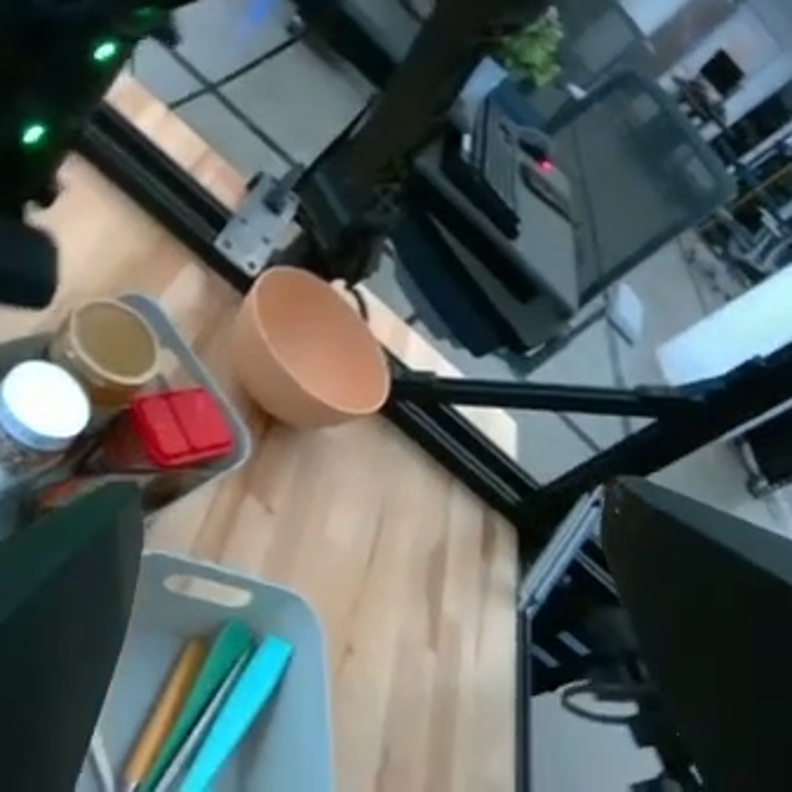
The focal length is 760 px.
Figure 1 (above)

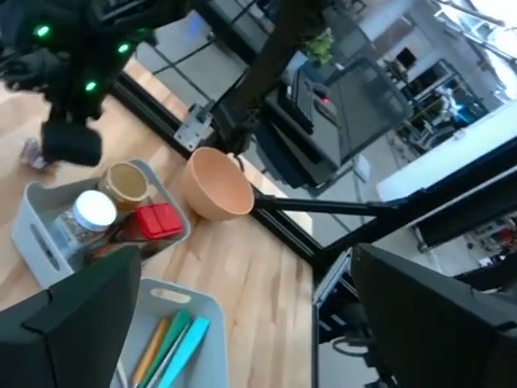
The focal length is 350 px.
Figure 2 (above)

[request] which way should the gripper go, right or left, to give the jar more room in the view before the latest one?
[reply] Right.
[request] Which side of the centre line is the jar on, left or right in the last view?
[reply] Left.
